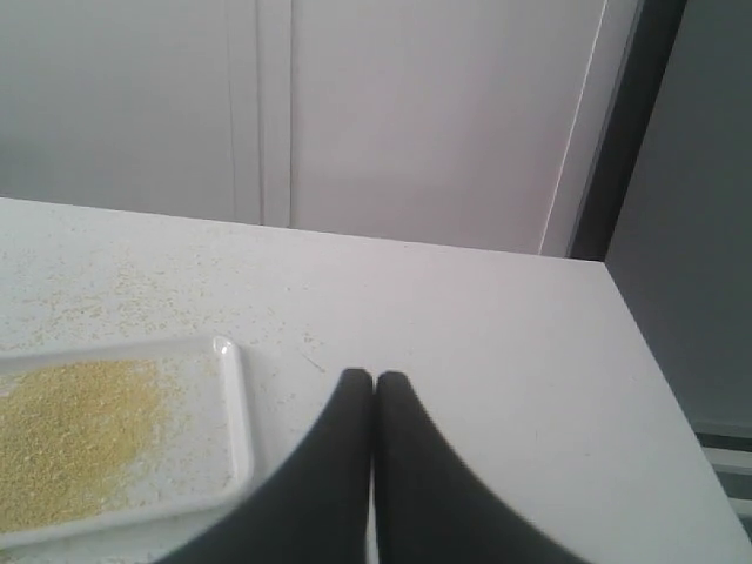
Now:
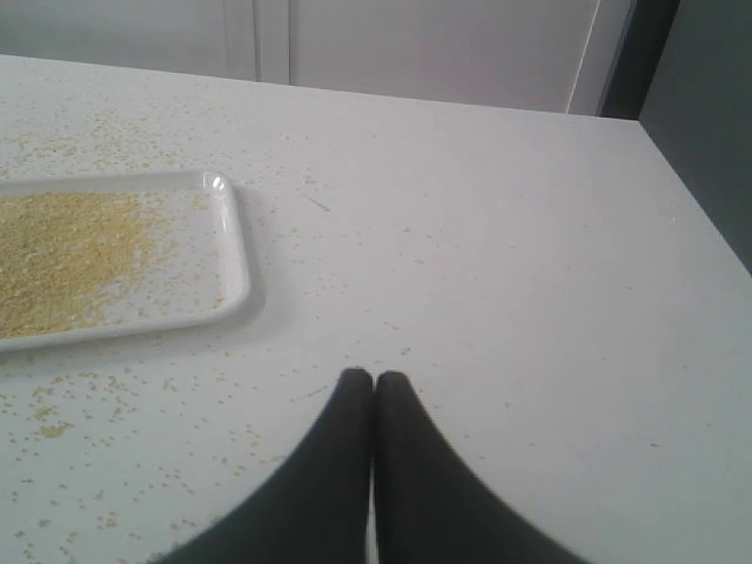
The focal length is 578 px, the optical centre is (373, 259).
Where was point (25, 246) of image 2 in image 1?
[60, 424]
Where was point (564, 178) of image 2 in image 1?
[535, 329]
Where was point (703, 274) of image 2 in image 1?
[654, 436]
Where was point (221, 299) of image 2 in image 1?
[229, 476]
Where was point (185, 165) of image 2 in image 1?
[197, 324]
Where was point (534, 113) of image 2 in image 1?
[509, 255]
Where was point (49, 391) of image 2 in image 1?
out of view
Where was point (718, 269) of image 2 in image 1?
[668, 431]
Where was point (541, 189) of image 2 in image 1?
[513, 343]
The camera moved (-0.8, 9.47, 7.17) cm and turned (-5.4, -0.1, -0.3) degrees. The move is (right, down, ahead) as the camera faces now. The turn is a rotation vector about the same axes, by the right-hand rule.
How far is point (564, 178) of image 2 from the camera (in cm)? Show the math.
In image 1: (535, 329)
Lens distortion: small
Corrected for the turn = (535, 329) rotated by (5.4, 0.1, 0.3) degrees = (535, 275)
Shift in y = 275 − 178 = 97 px
Pixels from centre = 275 − 259 = 16 px
Depth = (focal length × move down − pixels from centre × move ahead) ÷ shift = (578 × 9.47 − 16 × 7.17) ÷ 97 = (5473.66 − 114.72) ÷ 97 = 5358.94 ÷ 97 = 55.2 cm
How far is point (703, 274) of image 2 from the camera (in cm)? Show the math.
In image 1: (654, 436)
Lens distortion: small
Corrected for the turn = (654, 436) rotated by (5.4, 0.1, 0.3) degrees = (648, 379)
Shift in y = 379 − 274 = 105 px
Pixels from centre = 379 − 259 = 120 px
Depth = (focal length × move down − pixels from centre × move ahead) ÷ shift = (578 × 9.47 − 120 × 7.17) ÷ 105 = (5473.66 − 860.4) ÷ 105 = 4613.26 ÷ 105 = 43.9 cm
